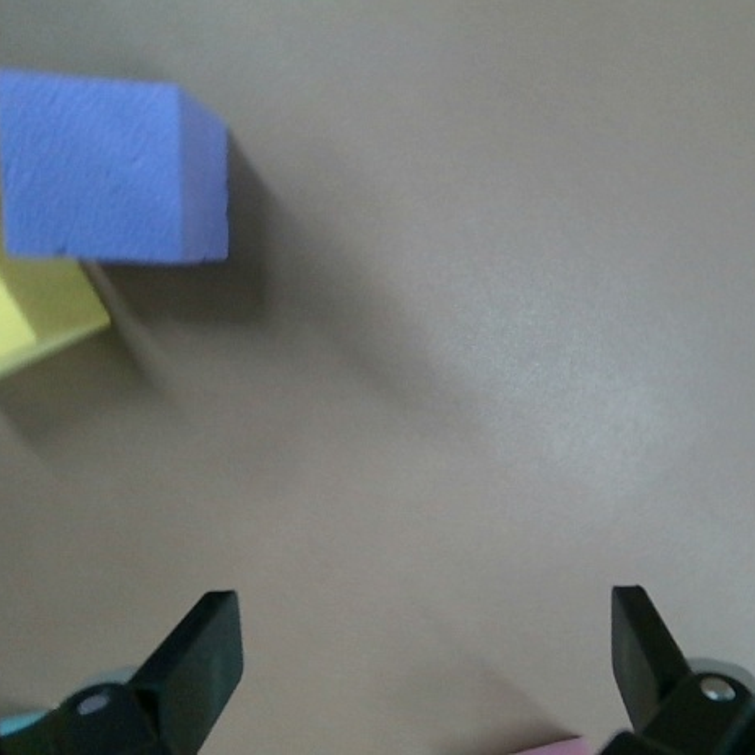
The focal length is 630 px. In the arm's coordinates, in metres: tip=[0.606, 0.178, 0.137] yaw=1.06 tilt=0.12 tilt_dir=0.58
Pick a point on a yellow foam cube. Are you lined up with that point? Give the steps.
Yellow foam cube: pixel (10, 310)
Spot straight below the gripper: (410, 441)
Error right in the image ≈ -0.139 m
Error up in the image ≈ 0.070 m
Image right, in the arm's axes = (cos(yaw), sin(yaw)) = (cos(1.06), sin(1.06)) = (0.489, 0.872)
Image up, in the arm's axes = (-sin(yaw), cos(yaw)) = (-0.872, 0.489)
Move = error right × image right + error up × image up = -0.139 × (0.489, 0.872) + 0.070 × (-0.872, 0.489) = (-0.129, -0.087) m
New position = tip + move = (0.606, 0.178) + (-0.129, -0.087) = (0.477, 0.091) m
Length of the move = √((-0.129)² + (-0.087)²) = 0.156 m
Lined up (within 0.02 m)? 0.156 ≥ 0.02, so no
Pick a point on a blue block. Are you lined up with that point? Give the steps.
Blue block: pixel (111, 163)
Spot straight below the gripper: (410, 441)
Error right in the image ≈ -0.100 m
Error up in the image ≈ 0.119 m
Image right, in the arm's axes = (cos(yaw), sin(yaw)) = (cos(1.06), sin(1.06)) = (0.489, 0.872)
Image up, in the arm's axes = (-sin(yaw), cos(yaw)) = (-0.872, 0.489)
Move = error right × image right + error up × image up = -0.100 × (0.489, 0.872) + 0.119 × (-0.872, 0.489) = (-0.153, -0.029) m
New position = tip + move = (0.606, 0.178) + (-0.153, -0.029) = (0.453, 0.149) m
Length of the move = √((-0.153)² + (-0.029)²) = 0.156 m
Lined up (within 0.02 m)? 0.156 ≥ 0.02, so no
